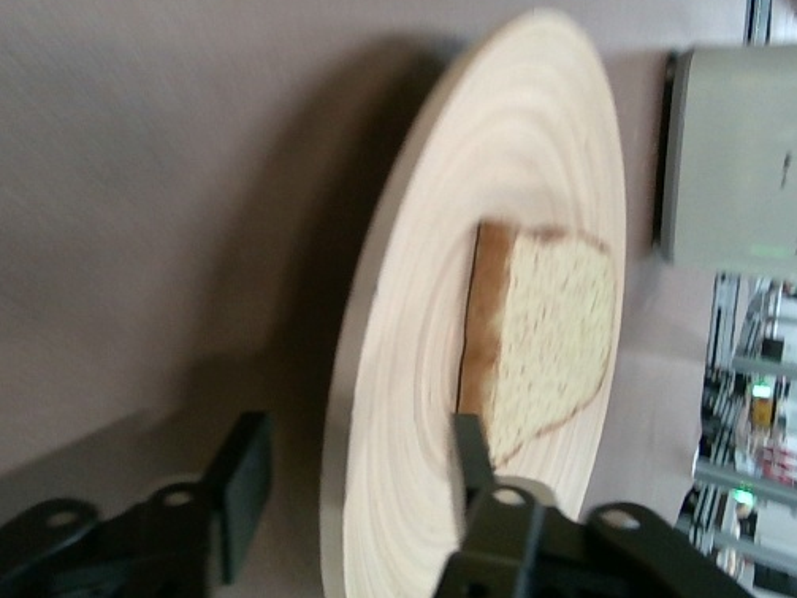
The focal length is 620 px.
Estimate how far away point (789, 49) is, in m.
0.579
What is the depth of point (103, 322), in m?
0.151
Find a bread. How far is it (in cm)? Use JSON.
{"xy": [539, 329], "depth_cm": 31.5}
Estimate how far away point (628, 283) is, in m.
0.616
